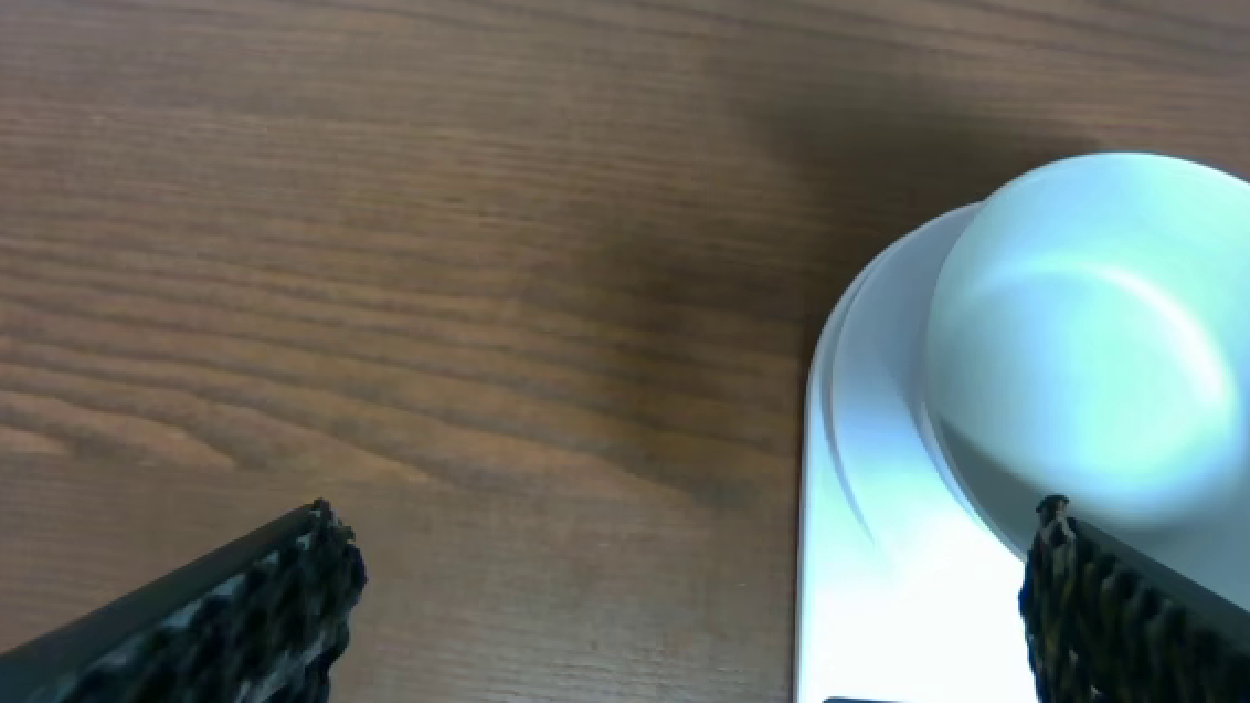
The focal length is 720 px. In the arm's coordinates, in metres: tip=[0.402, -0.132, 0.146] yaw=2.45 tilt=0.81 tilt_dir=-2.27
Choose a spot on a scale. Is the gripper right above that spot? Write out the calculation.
Scale: at (908, 573)
Spot straight below the gripper: (689, 566)
Error right in the picture ≈ 0.065 m
Error up in the picture ≈ -0.002 m
Picture right, in the arm's axes = (cos(yaw), sin(yaw)) = (cos(2.45), sin(2.45)) = (-0.770, 0.638)
Picture up, in the arm's axes = (-sin(yaw), cos(yaw)) = (-0.638, -0.770)
Move = error right × picture right + error up × picture up = 0.065 × (-0.770, 0.638) + (-0.002) × (-0.638, -0.770) = (-0.049, 0.043) m
Target = tip + move = (0.402, -0.132) + (-0.049, 0.043) = (0.353, -0.089) m
Length of the move = √((-0.049)² + 0.043²) = 0.065 m
Lined up (within 0.02 m)? 0.065 ≥ 0.02, so no
